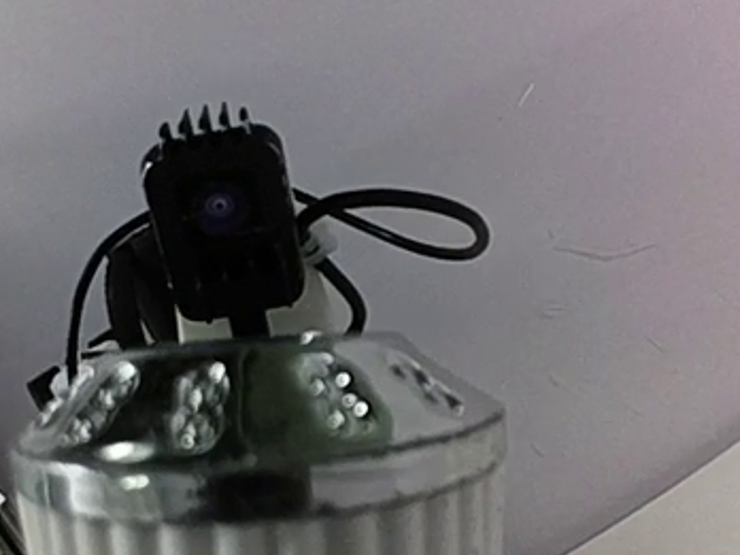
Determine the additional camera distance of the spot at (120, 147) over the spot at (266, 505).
62.4 cm
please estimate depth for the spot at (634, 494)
78.4 cm
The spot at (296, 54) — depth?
68.9 cm
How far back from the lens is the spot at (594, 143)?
74.1 cm
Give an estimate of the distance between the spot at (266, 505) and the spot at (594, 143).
74.9 cm
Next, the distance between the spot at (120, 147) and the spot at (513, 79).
39.6 cm
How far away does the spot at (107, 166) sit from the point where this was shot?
67.4 cm
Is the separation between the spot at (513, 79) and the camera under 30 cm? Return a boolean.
false
